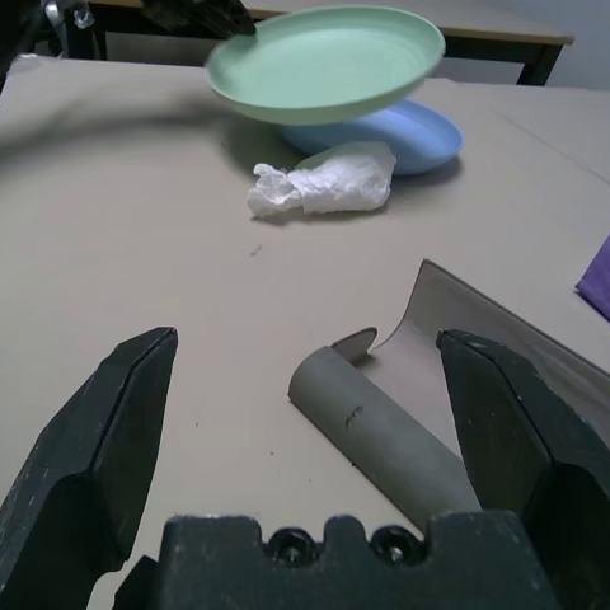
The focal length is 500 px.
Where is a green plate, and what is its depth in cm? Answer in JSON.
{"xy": [331, 64], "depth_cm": 42.5}
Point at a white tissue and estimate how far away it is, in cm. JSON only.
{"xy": [347, 177], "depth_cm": 35.9}
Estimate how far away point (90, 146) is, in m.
0.407
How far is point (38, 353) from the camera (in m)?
0.233
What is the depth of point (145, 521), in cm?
18.0
